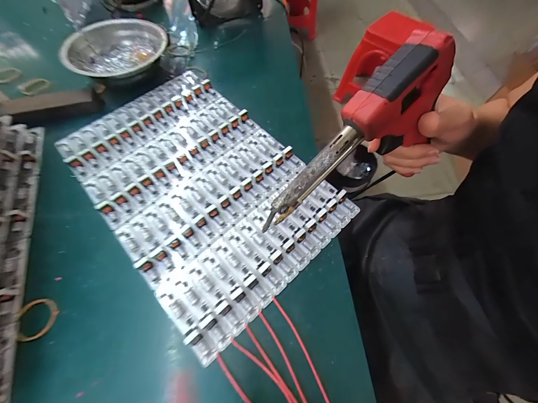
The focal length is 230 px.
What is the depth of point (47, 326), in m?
0.19
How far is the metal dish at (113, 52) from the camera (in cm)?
32.0
